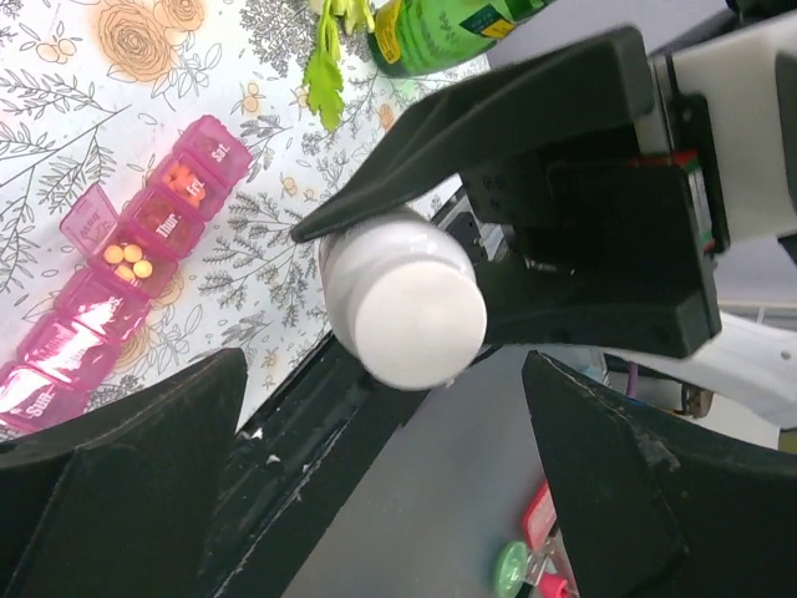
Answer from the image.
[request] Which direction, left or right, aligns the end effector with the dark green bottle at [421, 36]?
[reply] right
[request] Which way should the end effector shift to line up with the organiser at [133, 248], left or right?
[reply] left
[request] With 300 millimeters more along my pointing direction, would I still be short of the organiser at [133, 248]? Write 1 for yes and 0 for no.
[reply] 0
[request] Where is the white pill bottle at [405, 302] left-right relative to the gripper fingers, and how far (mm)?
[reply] right 6
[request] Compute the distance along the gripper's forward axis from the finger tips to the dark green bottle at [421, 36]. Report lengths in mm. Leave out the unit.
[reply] 322
